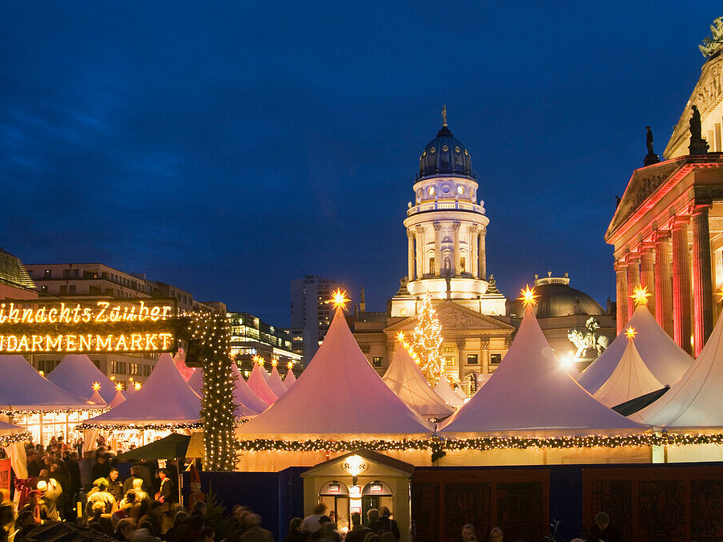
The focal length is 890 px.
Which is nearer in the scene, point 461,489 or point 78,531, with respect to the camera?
point 78,531

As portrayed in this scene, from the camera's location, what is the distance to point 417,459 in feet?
63.8

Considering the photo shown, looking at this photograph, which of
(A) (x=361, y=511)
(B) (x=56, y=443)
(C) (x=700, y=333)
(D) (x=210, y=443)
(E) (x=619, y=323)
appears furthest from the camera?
(E) (x=619, y=323)

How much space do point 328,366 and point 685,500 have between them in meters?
8.96

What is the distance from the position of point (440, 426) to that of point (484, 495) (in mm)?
5331

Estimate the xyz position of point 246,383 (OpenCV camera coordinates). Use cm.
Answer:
(-456, 445, 3537)

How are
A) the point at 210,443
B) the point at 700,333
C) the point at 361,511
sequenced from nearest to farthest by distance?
the point at 361,511 < the point at 210,443 < the point at 700,333

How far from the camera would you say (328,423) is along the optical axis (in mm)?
19560

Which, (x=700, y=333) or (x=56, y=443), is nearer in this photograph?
(x=56, y=443)

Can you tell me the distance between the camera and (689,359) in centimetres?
3018

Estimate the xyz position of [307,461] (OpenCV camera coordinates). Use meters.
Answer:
(-1.20, 4.20, 19.75)

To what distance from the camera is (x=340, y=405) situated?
20043 mm

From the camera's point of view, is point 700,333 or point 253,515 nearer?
point 253,515

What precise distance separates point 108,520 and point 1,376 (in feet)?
61.2

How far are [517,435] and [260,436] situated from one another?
5.53 m

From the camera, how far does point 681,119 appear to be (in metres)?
57.3

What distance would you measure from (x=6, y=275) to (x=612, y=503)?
6203cm

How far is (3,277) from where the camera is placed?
2659 inches

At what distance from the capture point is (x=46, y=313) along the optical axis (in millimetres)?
18062

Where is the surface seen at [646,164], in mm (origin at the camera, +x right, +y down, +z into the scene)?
(16223, -6086, 50887)

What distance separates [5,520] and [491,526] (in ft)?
25.5

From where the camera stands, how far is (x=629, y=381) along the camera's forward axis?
2715 cm

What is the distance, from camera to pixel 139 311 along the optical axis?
1787 centimetres
